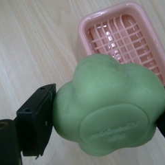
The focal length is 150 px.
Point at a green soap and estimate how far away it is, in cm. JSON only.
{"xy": [109, 108], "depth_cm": 6.8}
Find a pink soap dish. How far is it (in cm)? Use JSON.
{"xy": [130, 38], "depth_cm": 18.8}
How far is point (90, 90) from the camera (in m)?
0.065
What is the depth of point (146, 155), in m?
0.189
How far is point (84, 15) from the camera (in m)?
0.207
